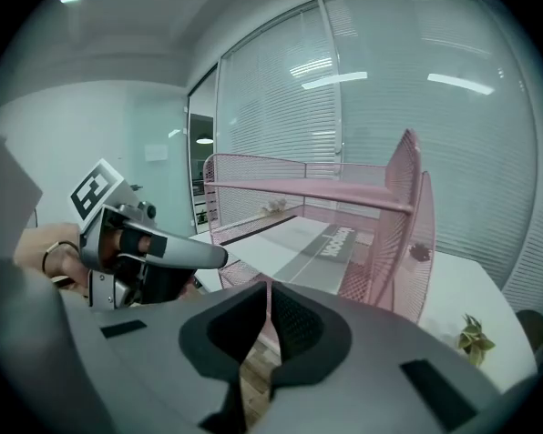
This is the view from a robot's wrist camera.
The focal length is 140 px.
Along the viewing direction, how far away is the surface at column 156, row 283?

0.106 m

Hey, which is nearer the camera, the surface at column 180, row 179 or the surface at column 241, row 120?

the surface at column 241, row 120

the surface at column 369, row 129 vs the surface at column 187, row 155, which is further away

the surface at column 187, row 155

